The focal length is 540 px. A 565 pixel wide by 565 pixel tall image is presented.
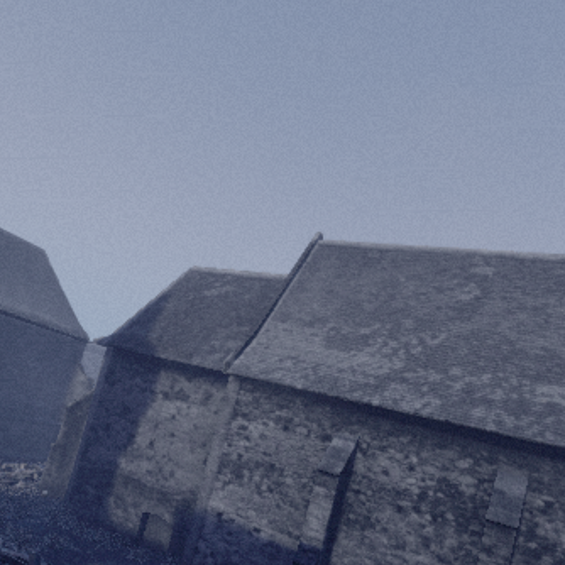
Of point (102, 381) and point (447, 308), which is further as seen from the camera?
point (102, 381)

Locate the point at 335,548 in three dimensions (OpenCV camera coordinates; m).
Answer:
(1.46, 7.60, 14.93)

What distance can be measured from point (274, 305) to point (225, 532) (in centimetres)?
814

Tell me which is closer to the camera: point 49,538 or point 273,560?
point 273,560

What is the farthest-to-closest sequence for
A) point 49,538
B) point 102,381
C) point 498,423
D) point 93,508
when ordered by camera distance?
point 102,381
point 93,508
point 49,538
point 498,423

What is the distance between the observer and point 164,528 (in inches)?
722

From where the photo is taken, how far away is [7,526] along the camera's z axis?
608 inches

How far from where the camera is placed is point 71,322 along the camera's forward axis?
30.8m

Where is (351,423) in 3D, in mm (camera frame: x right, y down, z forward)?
(1950, 4253, 16013)

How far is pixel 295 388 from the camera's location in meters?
16.6

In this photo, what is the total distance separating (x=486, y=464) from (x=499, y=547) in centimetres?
221

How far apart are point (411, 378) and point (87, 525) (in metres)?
13.2

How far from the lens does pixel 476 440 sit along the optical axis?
14.6m

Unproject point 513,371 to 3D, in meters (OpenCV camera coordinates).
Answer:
(6.34, 2.59, 15.86)

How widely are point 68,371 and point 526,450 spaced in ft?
81.0

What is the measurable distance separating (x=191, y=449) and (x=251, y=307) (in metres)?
6.14

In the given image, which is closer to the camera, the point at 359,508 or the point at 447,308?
the point at 359,508

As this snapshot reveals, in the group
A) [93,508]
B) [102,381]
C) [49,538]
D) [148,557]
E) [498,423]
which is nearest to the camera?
[498,423]

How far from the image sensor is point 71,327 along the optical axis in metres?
30.5

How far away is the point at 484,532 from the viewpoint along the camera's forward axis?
12849 millimetres

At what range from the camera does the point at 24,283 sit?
1129 inches

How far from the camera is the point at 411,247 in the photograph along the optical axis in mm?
21178

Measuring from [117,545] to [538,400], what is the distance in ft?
46.4
